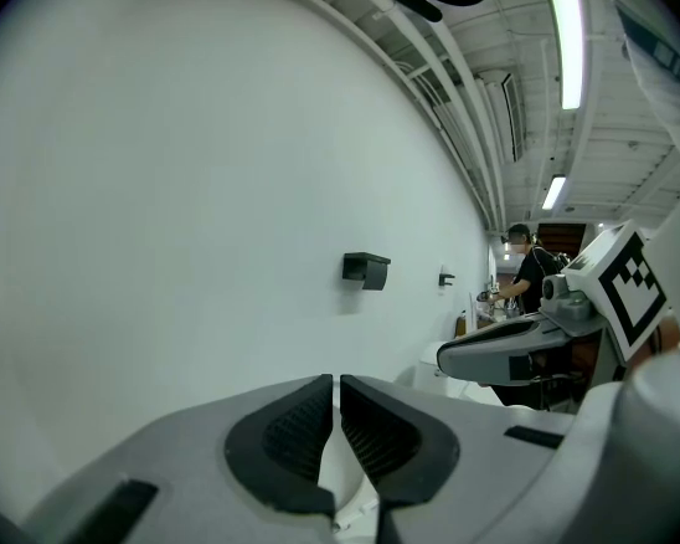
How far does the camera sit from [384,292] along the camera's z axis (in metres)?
0.91

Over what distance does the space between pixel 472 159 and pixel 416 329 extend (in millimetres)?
2267

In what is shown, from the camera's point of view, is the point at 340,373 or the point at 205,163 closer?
the point at 205,163

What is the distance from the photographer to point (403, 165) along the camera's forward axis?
1.06 m

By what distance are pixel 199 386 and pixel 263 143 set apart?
71.5cm

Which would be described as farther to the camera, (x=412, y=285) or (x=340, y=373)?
(x=412, y=285)

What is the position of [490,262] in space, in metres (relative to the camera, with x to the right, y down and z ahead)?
(4.322, -0.315, 4.586)

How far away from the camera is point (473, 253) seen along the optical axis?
8.769 feet

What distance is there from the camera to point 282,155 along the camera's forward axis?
1.737ft

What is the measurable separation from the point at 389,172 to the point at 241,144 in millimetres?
752

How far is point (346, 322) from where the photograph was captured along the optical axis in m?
0.73

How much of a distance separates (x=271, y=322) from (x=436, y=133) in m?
2.25

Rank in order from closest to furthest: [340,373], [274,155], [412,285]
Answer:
[274,155] < [340,373] < [412,285]

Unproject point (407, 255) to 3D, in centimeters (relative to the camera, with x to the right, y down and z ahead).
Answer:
(39.7, -10.1, 107.0)

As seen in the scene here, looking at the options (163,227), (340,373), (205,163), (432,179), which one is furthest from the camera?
(432,179)

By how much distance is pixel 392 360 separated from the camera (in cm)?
100.2

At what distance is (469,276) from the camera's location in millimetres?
2455

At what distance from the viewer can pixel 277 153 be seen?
517mm

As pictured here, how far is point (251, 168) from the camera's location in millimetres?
466

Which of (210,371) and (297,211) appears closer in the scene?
(210,371)

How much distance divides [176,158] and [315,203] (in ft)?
1.41

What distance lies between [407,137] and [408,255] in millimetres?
838

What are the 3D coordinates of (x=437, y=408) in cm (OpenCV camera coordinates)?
(4.0, 5.4, 6.0)
